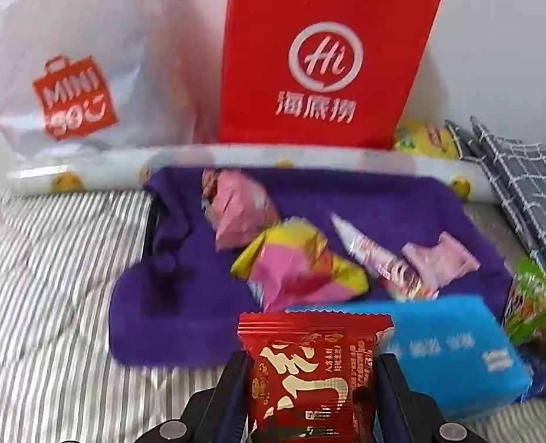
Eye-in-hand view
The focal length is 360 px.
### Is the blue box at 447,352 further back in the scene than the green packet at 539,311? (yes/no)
No

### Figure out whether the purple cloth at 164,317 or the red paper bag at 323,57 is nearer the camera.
The purple cloth

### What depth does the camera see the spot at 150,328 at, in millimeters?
215 millimeters

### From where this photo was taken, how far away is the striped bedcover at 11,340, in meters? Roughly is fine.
0.22 meters

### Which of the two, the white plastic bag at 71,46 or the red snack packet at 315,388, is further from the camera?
The white plastic bag

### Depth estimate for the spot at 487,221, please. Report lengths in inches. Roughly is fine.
18 inches

